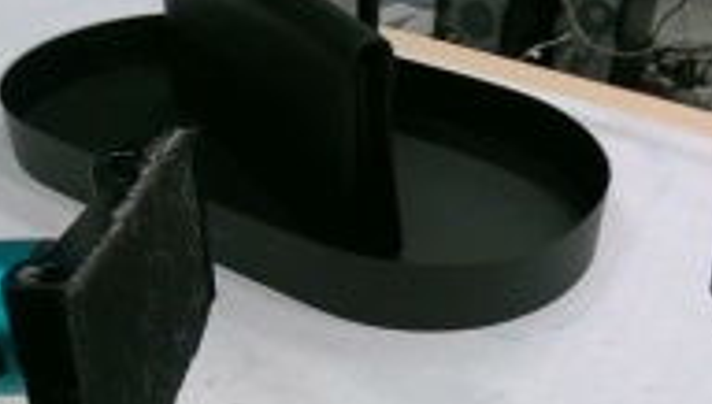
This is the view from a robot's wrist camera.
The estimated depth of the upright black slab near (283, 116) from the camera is 12.9in.
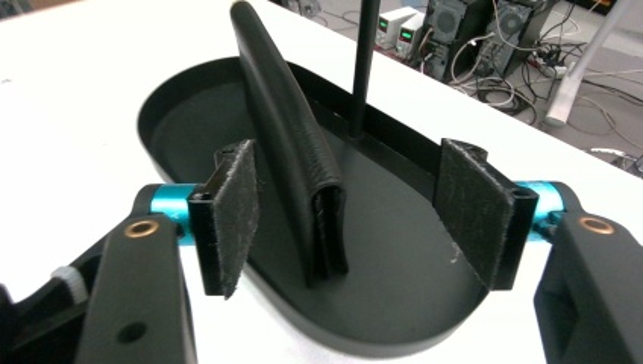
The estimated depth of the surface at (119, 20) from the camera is 17.1in.
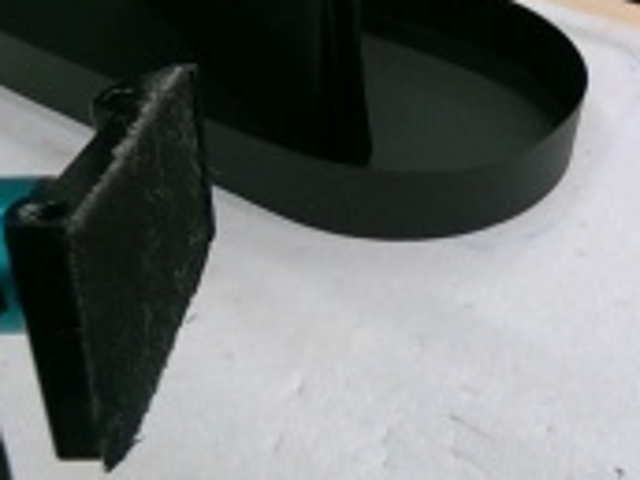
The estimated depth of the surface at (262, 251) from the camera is 10.8in.
